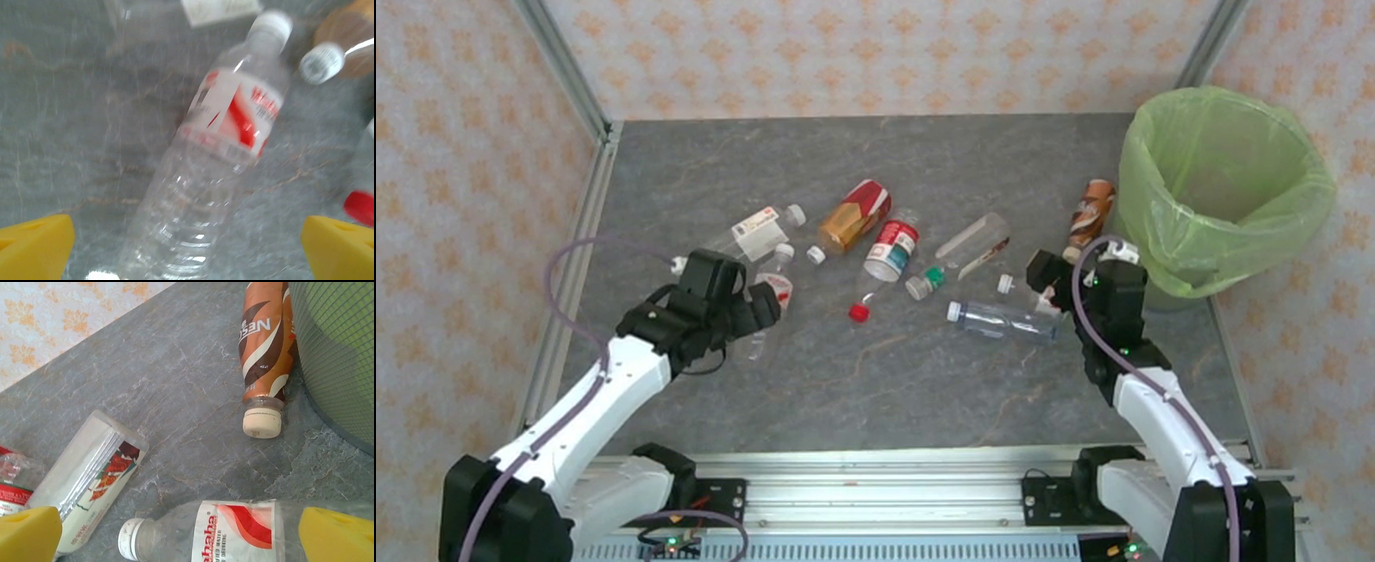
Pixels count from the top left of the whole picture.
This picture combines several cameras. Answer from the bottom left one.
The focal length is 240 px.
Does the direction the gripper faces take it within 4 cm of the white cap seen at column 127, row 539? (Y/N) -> N
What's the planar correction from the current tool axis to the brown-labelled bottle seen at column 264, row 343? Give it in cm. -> Translate 7.6 cm right and 4.6 cm up.
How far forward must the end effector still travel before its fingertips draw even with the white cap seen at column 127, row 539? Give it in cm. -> Around 6.0 cm to go.
